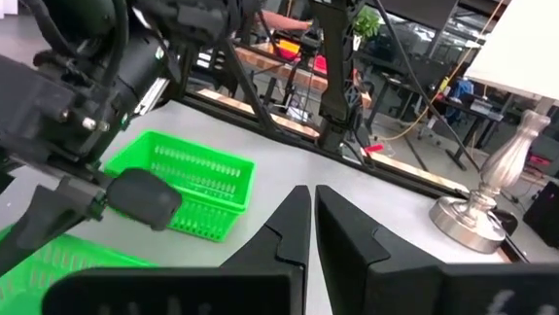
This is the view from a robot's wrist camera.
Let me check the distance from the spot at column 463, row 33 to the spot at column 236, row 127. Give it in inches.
roughly 155.3 inches

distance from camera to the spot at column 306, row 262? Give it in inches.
roughly 2.6 inches

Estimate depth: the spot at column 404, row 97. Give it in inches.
roughly 141.6 inches

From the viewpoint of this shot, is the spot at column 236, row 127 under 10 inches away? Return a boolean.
false

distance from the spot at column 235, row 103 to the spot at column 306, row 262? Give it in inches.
roughly 29.0 inches

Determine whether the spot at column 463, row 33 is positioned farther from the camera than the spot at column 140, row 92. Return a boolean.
true

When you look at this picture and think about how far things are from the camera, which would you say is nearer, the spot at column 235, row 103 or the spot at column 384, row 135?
the spot at column 235, row 103

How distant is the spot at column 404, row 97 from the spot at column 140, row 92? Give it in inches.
roughly 147.4 inches

